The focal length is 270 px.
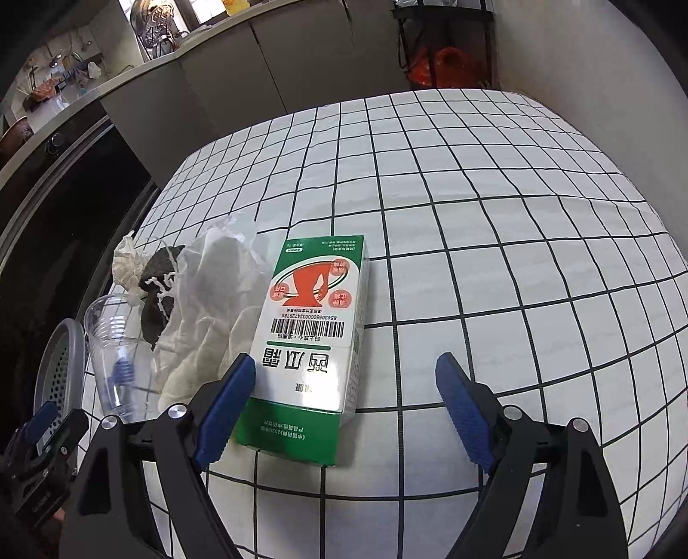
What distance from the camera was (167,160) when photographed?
2.244 feet

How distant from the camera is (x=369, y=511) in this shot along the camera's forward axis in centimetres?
9.5

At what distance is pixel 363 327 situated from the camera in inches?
5.76

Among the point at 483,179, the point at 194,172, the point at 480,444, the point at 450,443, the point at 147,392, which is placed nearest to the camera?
the point at 480,444

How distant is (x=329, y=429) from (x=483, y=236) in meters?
0.152

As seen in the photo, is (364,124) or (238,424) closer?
(238,424)

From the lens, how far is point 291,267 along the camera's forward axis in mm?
140

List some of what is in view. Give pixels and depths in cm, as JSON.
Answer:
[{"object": "black-gridded white cloth", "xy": [494, 267], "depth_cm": 14.7}, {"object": "green-and-white carton", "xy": [314, 336], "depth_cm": 11.8}]

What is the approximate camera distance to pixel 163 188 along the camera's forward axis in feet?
2.240

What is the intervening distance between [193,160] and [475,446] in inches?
21.53

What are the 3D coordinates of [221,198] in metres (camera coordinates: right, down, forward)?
(-0.147, -0.113, 0.275)

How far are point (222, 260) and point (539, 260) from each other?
18.9cm

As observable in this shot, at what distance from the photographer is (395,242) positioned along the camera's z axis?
17.5cm

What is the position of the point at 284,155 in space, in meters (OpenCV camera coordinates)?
(-0.075, -0.171, 0.289)

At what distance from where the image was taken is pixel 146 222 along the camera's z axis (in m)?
0.321

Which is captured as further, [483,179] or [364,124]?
[364,124]

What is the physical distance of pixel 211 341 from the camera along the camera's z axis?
4.20 inches

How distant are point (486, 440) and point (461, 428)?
17mm
